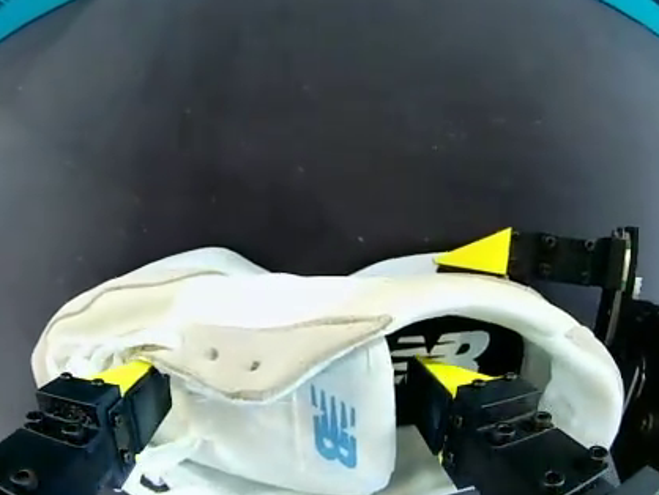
Range to pixel x=223, y=199 in millimeters? Tell me briefly. Answer: Roughly 181 mm.
Could you estimate how far pixel x=21, y=191 is from the camera in millimeters? Answer in a sentence. Answer: That's 186 mm.
Which is further into the scene, pixel x=235, y=114 or pixel x=336, y=401? Tell me briefly. Answer: Pixel x=235, y=114, I'd say.
how much farther is pixel x=227, y=253 compared to pixel x=338, y=487
Use millimeters. Answer in a sentence. Answer: It's 79 mm farther away.
how far away is pixel x=126, y=43 from the camera in this shot
Use millimeters. Answer in a sentence. Answer: It's 178 mm away.
From pixel x=21, y=191, how far is pixel x=235, y=114 in millimeters? Answer in a sentence. Answer: I get 204 mm.
Please estimate how far pixel x=227, y=253 lies from pixel x=336, y=401. Use millimeters. Answer in a sentence. Answer: It's about 107 mm.
